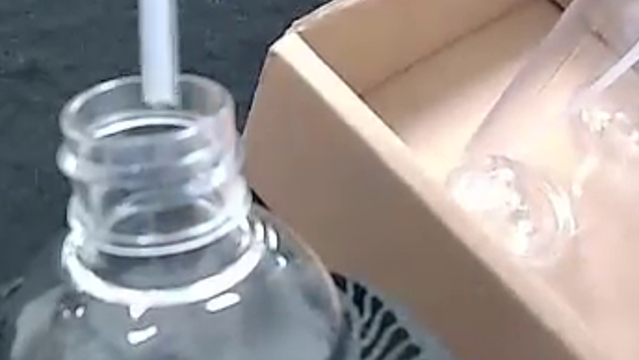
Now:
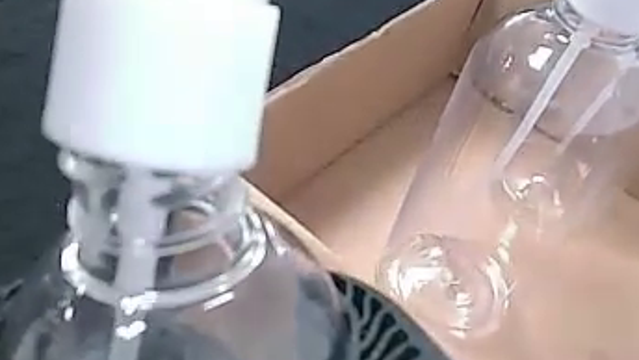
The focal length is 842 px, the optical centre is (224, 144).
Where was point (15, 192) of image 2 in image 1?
[81, 58]
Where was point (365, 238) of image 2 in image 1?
[432, 151]
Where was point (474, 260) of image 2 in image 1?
[544, 189]
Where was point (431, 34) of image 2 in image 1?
out of view
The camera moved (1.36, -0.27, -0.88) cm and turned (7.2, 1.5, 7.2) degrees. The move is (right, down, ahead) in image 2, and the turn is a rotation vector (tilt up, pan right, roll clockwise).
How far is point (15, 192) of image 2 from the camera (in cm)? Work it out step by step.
In image 1: (81, 58)
Lens distortion: small
Corrected for the turn = (81, 58) rotated by (-7.2, -1.5, -7.2) degrees = (56, 184)
Disparity in x = 56 − 15 = 41 px
Pixels from centre = 56 − 224 = -168 px
Depth = (focal length × move right − pixels from centre × move ahead) / disparity = (842 × 1.36 − (-168) × (-0.88)) / 41 = (1145.12 − 147.84) / 41 = 997.28 / 41 = 24.3 cm
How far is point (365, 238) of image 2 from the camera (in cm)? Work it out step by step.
In image 1: (432, 151)
Lens distortion: small
Corrected for the turn = (432, 151) rotated by (-7.2, -1.5, -7.2) degrees = (416, 232)
Disparity in x = 416 − 365 = 51 px
Pixels from centre = 416 − 224 = 192 px
Depth = (focal length × move right − pixels from centre × move ahead) / disparity = (842 × 1.36 − 192 × (-0.88)) / 51 = (1145.12 − (-168.96)) / 51 = 1314.08 / 51 = 25.8 cm
